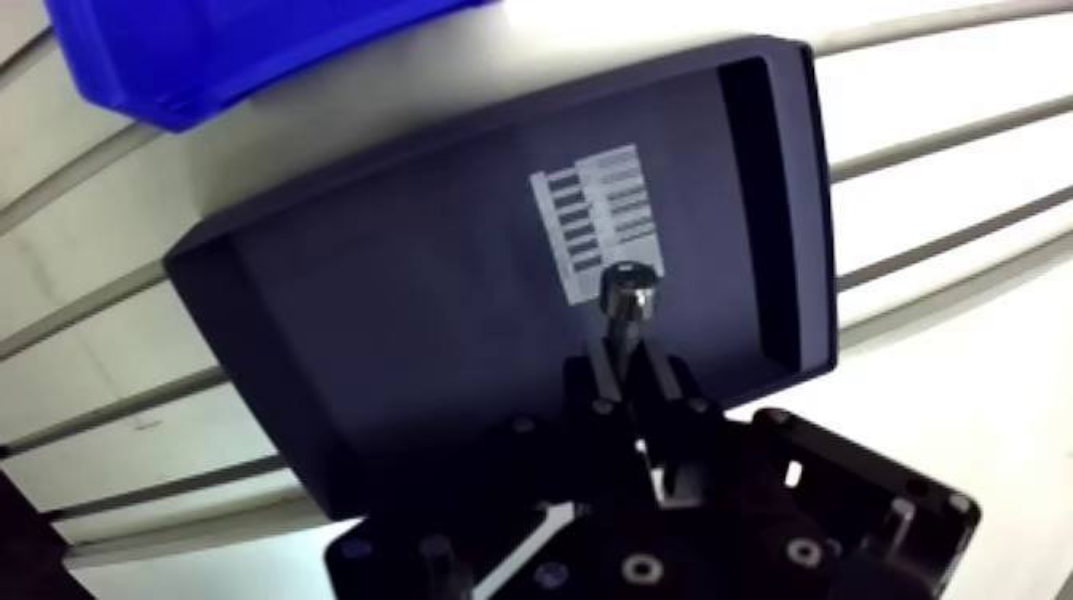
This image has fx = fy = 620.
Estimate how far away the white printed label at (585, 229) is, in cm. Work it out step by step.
True size ~ 3.6 cm
Endpoints: (549, 241), (650, 209)
Size in pixels = sqrt((650 - 549)**2 + (241 - 209)**2) = 106 px
Distance from the camera = focal length * true size / size in pixels = 620 * 3.6 / 106 = 21.1 cm
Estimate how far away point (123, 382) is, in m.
0.226
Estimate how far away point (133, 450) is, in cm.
24.4
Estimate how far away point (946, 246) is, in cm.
22.9
